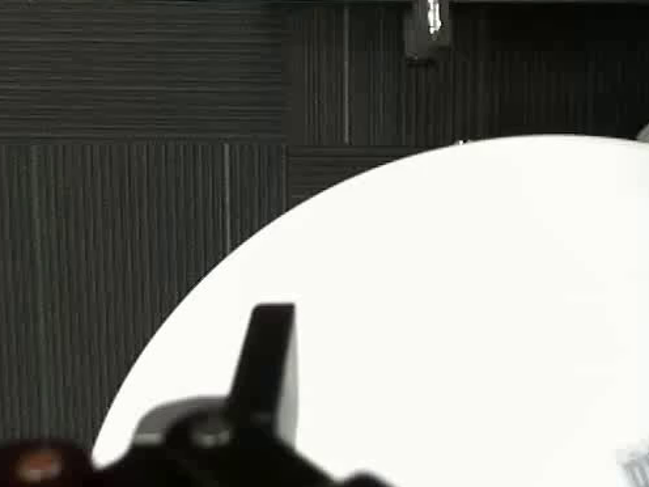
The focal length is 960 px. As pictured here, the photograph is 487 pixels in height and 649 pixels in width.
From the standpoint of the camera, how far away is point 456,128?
1203mm

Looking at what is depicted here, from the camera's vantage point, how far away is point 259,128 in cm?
121.5

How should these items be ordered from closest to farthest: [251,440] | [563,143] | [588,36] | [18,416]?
[251,440] < [563,143] < [588,36] < [18,416]

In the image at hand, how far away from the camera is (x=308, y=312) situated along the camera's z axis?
58.0 centimetres

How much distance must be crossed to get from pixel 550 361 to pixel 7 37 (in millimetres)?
887

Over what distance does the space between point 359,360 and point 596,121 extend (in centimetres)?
72.4

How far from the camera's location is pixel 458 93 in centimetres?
119.6

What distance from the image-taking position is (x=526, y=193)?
1.858ft

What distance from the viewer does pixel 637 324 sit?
1.889 feet

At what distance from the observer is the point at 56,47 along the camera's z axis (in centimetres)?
121.0

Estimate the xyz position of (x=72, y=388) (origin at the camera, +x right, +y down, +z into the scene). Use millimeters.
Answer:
(-329, 190, 1282)

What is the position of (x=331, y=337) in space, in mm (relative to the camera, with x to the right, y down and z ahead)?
(5, 57, 582)

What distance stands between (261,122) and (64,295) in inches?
13.41

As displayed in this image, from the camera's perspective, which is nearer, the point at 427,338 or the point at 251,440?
the point at 251,440

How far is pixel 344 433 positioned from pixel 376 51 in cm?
70.2

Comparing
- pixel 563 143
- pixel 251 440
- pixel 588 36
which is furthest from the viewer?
pixel 588 36

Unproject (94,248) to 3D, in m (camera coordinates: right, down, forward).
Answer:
(-0.293, 0.006, 1.250)

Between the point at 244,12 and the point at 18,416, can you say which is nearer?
the point at 244,12

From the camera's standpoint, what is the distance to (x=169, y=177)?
1230 millimetres

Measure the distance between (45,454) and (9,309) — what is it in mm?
1221

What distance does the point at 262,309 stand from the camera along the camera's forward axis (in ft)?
0.493

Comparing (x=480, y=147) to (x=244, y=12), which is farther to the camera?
(x=244, y=12)

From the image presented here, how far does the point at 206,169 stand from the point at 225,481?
1.134 meters
